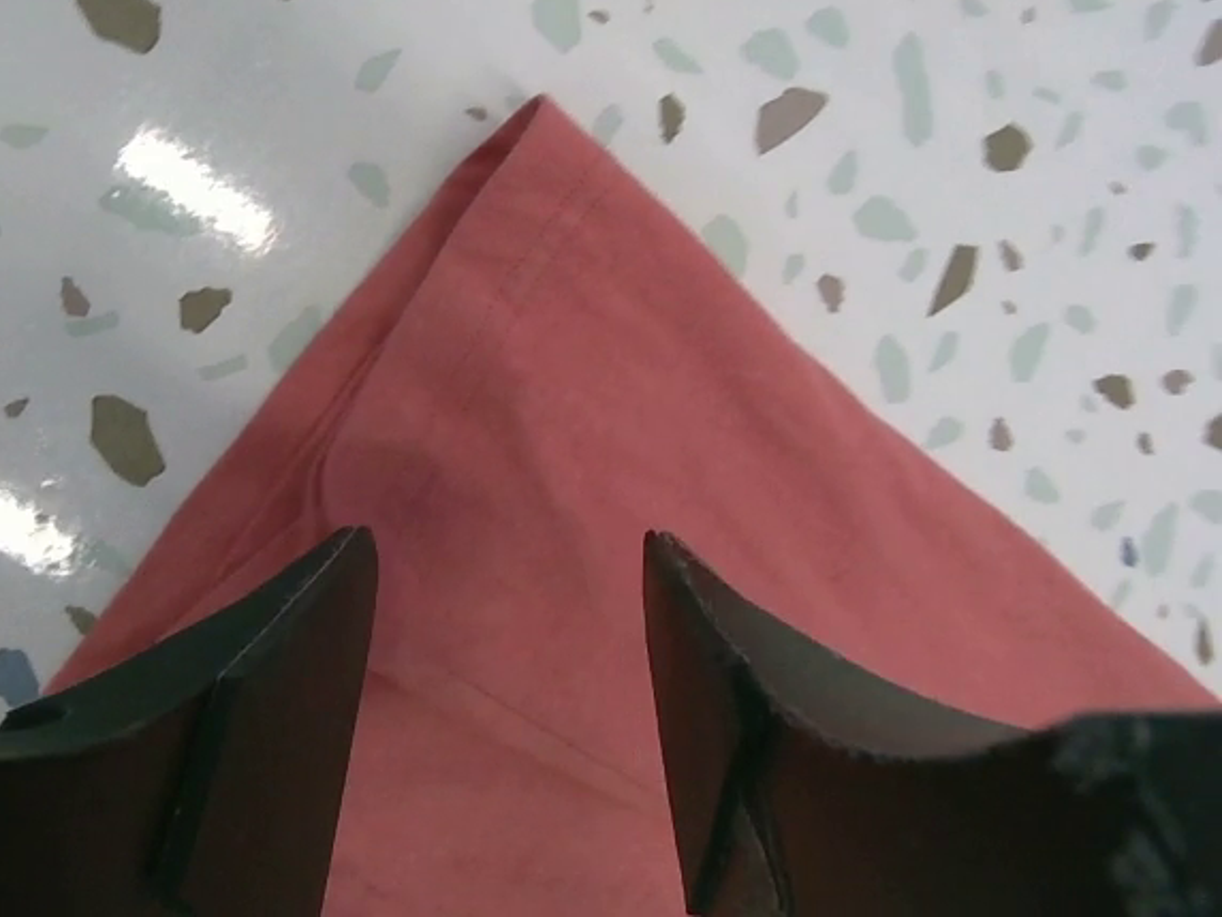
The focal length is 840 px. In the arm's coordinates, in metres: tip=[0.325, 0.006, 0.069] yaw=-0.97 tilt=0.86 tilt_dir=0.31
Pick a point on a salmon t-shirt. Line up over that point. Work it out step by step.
Salmon t-shirt: at (550, 383)
Going straight down, the gripper lands at: (446, 508)
Gap right in the picture: about 0.026 m
Gap up in the picture: about 0.029 m
Picture right, in the arm's axes = (cos(yaw), sin(yaw)) = (cos(-0.97), sin(-0.97)) = (0.565, -0.825)
Picture up, in the arm's axes = (-sin(yaw), cos(yaw)) = (0.825, 0.565)
Move = gap right * picture right + gap up * picture up = 0.026 * (0.565, -0.825) + 0.029 * (0.825, 0.565) = (0.039, -0.005) m
New position = tip + move = (0.325, 0.006) + (0.039, -0.005) = (0.364, 0.001) m
Length of the move = sqrt(0.039^2 + (-0.005)^2) = 0.039 m
Lined up to begin with (within 0.02 m)? 0.039 >= 0.02, so no
